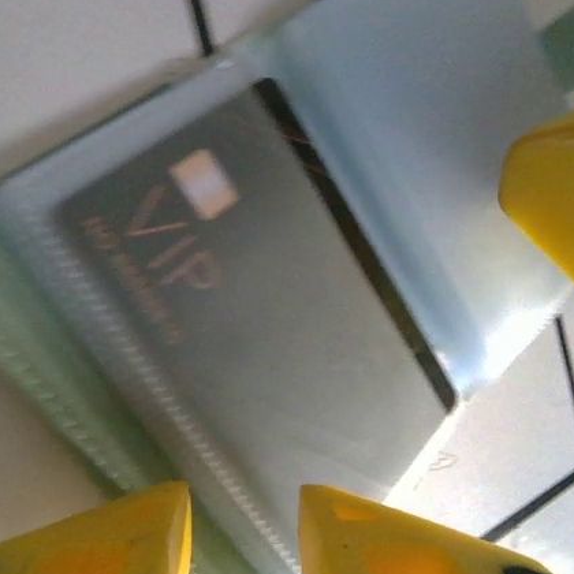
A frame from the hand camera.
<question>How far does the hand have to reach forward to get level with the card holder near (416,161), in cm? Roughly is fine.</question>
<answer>6 cm more.</answer>
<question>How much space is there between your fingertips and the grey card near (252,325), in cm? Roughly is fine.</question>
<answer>Close to 3 cm.</answer>
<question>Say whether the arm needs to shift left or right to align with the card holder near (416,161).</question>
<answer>Right, as far as I can tell.</answer>
